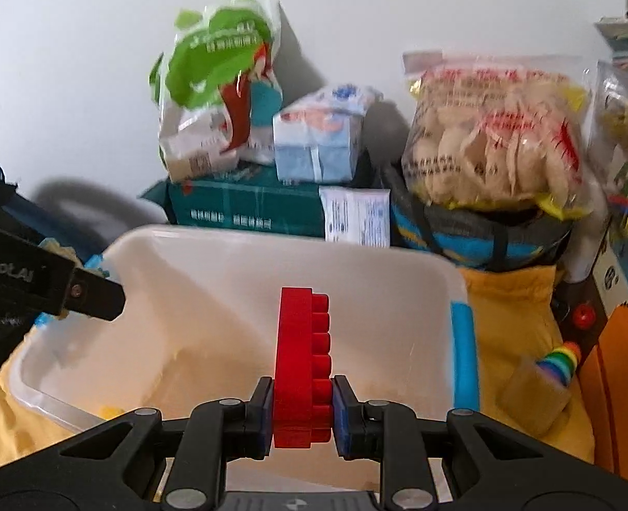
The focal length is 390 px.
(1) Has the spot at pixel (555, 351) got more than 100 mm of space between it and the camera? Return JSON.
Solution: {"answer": true}
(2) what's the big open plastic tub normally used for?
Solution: storing things
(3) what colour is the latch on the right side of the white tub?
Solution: The latch is blue.
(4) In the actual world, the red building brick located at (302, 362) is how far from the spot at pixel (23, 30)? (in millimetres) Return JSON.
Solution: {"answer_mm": 1064}
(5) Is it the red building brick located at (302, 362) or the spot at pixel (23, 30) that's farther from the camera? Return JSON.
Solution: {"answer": "spot at pixel (23, 30)"}
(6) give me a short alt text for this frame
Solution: Gripper holding a toy brick by an open tub
